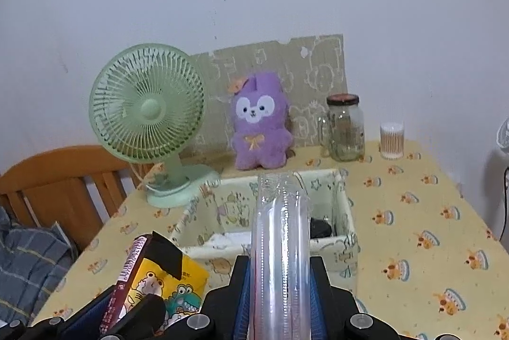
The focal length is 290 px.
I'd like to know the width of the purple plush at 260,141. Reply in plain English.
The span of the purple plush at 260,141 from edge to edge is 11.8 centimetres.
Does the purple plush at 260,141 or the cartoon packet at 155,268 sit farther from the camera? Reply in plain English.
Given the purple plush at 260,141 and the cartoon packet at 155,268, the farther one from the lens is the purple plush.
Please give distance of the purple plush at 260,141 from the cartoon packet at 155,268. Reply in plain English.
The purple plush at 260,141 and the cartoon packet at 155,268 sit about 51.2 centimetres from each other.
